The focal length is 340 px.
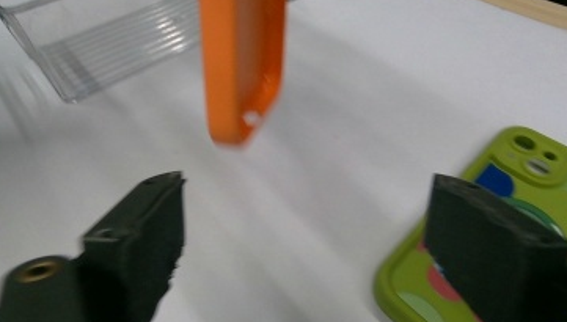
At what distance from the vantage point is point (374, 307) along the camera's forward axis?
0.160 metres

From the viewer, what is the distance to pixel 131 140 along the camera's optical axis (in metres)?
0.229

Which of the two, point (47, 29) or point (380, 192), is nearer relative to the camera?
point (380, 192)

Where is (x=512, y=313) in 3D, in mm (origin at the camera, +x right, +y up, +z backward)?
(44, -29, -66)

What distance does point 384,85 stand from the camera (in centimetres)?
26.2

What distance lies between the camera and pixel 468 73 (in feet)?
0.888

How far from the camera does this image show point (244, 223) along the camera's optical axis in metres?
0.188

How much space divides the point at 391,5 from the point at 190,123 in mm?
235

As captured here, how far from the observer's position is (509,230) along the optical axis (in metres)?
0.067

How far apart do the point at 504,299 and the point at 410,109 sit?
0.635ft

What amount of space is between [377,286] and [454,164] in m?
0.101

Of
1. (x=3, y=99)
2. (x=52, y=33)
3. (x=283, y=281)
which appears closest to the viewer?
(x=283, y=281)

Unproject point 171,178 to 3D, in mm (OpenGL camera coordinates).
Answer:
(-31, -5, -92)

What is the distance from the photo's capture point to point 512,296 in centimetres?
6.6

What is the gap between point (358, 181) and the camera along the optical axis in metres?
0.206

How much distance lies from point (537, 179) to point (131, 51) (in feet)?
1.021

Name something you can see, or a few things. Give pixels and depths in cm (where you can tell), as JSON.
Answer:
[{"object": "orange case", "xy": [241, 57]}, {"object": "green case", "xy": [520, 175], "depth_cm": 19.4}]

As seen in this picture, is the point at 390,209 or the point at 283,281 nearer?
the point at 283,281
